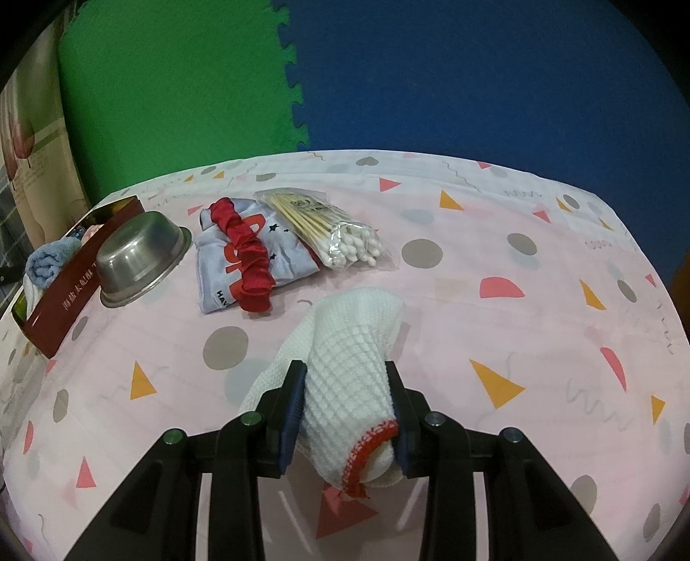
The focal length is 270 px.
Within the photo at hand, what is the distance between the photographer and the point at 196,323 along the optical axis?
16.5 cm

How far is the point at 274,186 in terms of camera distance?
30.1 centimetres

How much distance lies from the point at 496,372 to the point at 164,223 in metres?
0.305

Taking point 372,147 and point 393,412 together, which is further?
point 372,147

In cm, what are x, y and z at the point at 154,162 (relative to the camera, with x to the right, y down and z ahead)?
(-43.8, -31.9, 44.6)

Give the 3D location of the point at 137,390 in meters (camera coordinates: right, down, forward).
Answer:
(-0.135, 0.061, 0.130)

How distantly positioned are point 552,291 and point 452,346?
0.351 feet

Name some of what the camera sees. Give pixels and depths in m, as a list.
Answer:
- tablecloth [539,345]: 0.130 m

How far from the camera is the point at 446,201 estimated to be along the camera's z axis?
0.248m

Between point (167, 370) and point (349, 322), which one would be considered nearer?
point (349, 322)

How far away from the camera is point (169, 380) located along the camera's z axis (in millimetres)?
136

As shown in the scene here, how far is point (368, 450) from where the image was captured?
7.4 cm

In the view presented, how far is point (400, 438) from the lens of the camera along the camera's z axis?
0.073m

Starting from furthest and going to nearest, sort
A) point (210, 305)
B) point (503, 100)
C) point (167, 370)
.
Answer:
point (503, 100) → point (210, 305) → point (167, 370)

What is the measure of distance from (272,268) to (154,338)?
0.346 ft

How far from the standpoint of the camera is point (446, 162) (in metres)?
0.319

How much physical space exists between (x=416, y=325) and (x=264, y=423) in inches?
4.16

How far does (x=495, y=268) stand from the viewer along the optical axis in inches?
7.00
